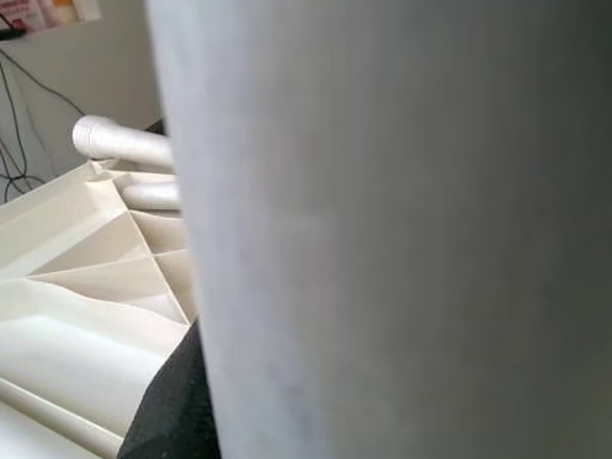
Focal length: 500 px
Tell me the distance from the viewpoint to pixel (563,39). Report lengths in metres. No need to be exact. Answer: 0.04
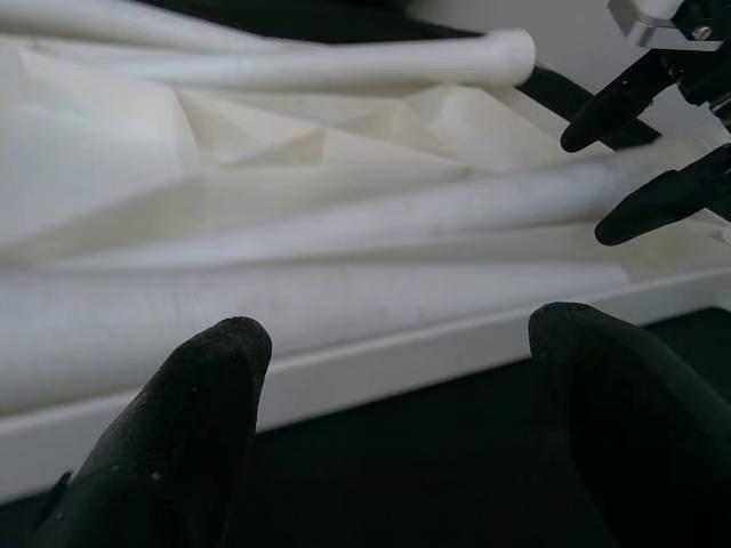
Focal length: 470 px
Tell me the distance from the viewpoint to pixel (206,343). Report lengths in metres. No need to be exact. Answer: 0.08
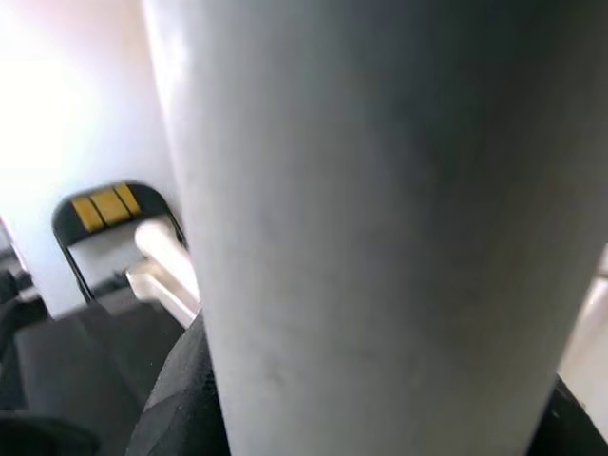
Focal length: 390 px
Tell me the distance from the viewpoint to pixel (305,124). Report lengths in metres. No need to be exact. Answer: 0.04
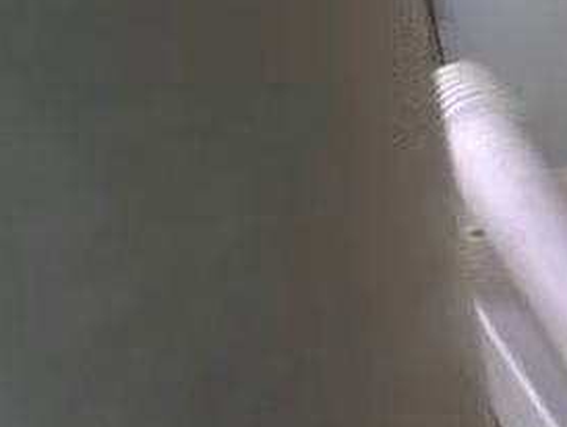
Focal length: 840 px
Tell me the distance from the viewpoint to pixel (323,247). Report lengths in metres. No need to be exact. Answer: 0.06
